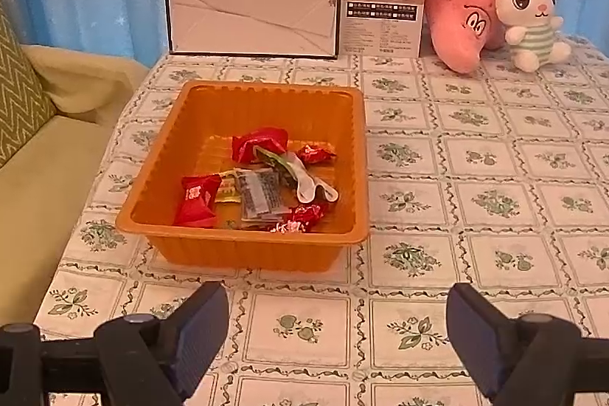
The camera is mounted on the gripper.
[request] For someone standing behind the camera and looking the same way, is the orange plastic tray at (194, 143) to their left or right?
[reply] left
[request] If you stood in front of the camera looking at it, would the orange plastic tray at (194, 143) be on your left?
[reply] no
